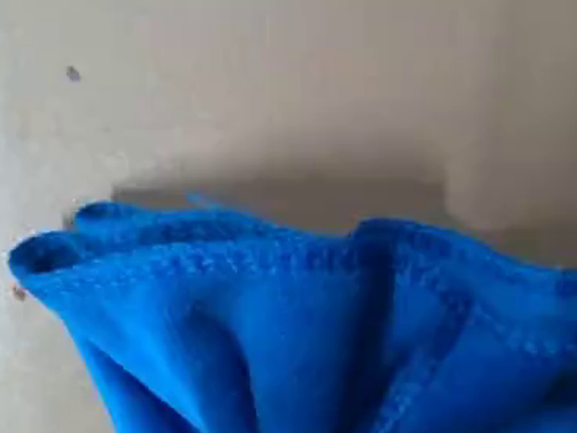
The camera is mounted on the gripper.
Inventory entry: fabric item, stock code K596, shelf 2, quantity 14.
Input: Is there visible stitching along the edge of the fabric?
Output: Yes, a line of stitching runs along its edge.
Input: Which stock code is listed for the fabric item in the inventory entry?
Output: K596
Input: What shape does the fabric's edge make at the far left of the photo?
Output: A rounded loop or fold
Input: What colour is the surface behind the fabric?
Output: Beige or light brown
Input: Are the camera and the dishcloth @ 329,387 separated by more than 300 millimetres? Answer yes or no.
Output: No
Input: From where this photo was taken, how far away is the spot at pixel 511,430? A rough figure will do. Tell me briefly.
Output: 144 millimetres.
